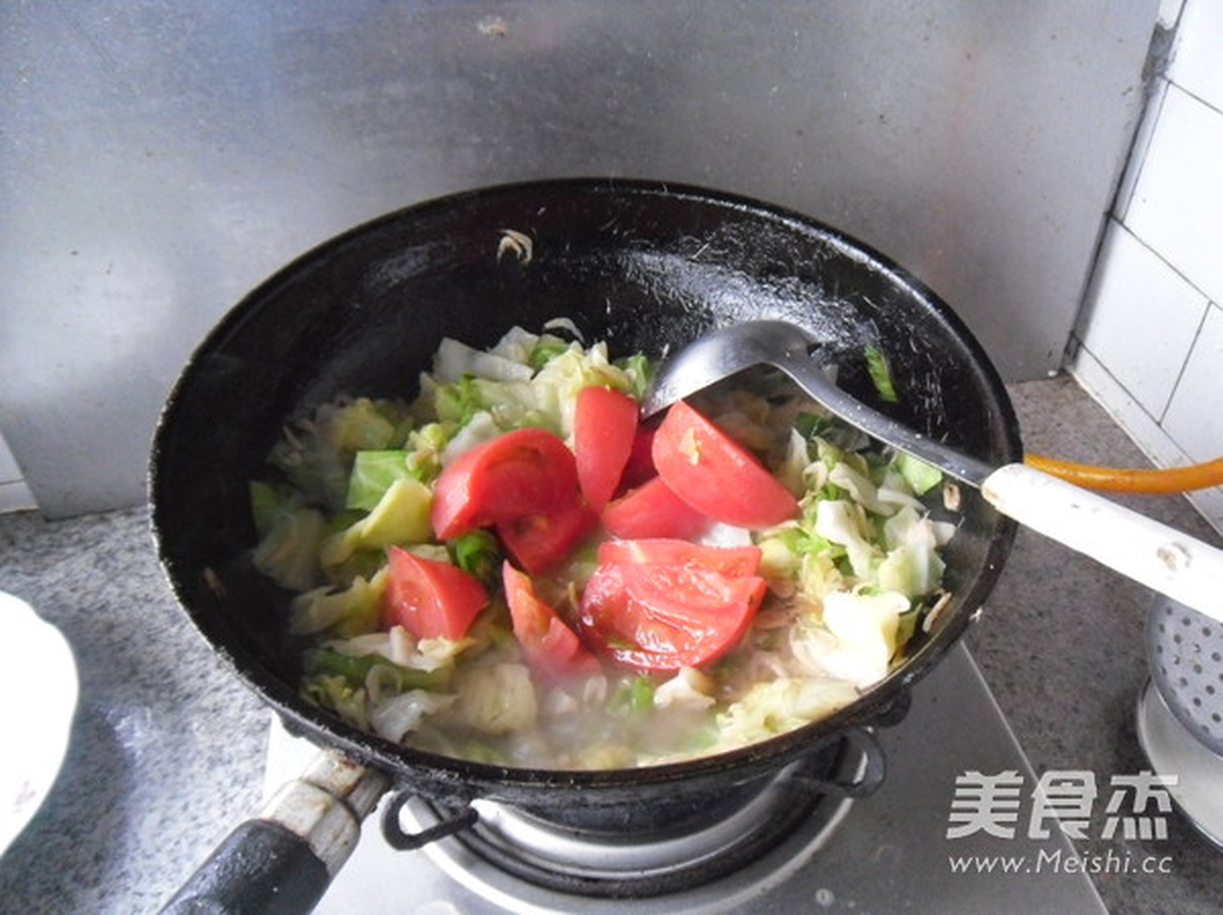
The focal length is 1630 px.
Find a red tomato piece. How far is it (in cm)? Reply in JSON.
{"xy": [667, 612], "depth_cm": 63.4}
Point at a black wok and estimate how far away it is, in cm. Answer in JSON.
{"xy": [475, 302], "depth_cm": 72.7}
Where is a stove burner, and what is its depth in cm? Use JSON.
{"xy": [657, 856], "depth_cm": 63.0}
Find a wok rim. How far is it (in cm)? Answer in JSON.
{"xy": [563, 777], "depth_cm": 51.3}
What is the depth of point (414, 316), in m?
0.716
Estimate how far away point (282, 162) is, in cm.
72.7
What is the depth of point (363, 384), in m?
0.715
